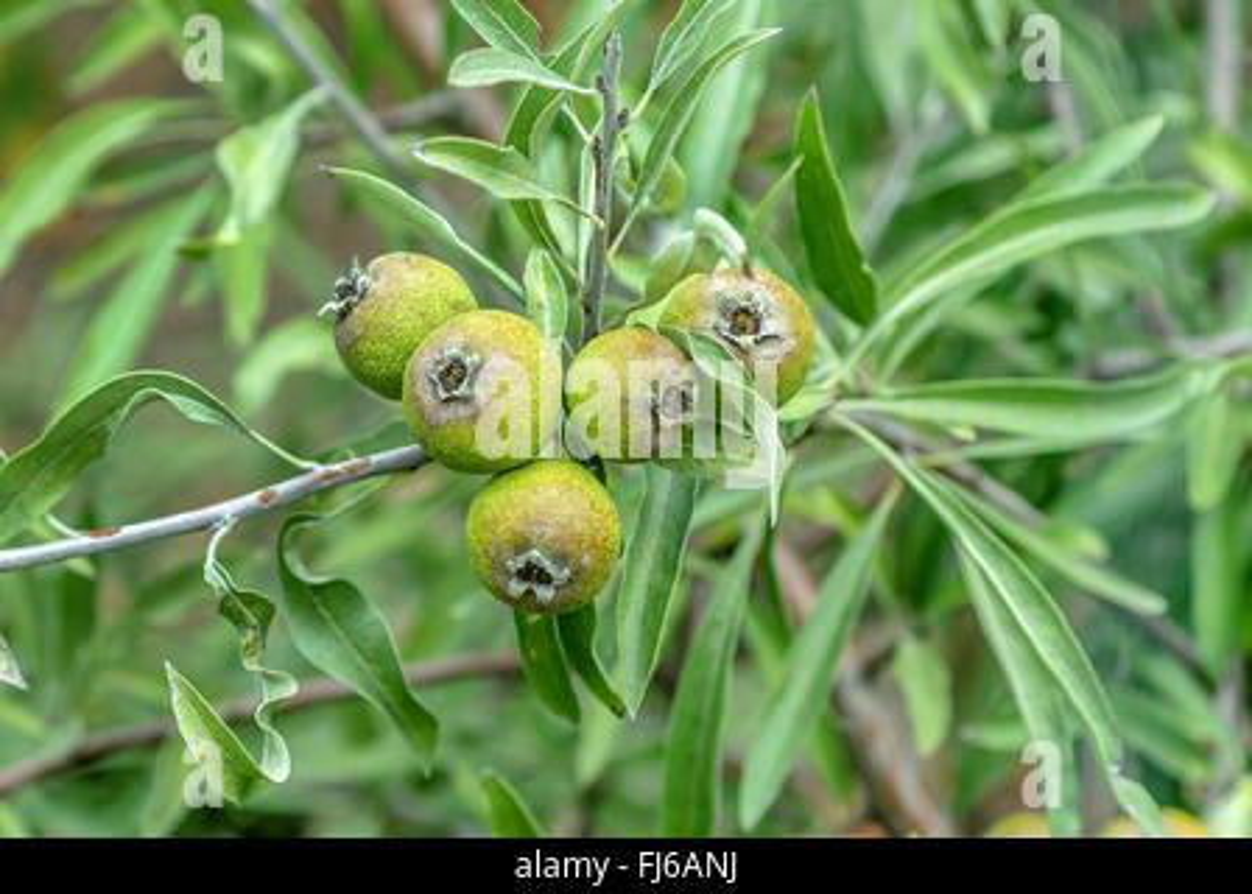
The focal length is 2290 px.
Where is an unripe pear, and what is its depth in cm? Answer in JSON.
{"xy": [484, 392], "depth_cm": 32.4}
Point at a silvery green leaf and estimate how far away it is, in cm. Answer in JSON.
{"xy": [507, 71], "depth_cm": 33.7}
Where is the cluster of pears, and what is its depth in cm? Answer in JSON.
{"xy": [529, 398], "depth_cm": 32.9}
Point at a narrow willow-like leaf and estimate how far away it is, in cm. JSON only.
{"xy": [1054, 403], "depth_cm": 44.0}
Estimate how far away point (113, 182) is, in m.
0.601
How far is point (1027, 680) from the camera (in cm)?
41.4
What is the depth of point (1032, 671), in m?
0.414
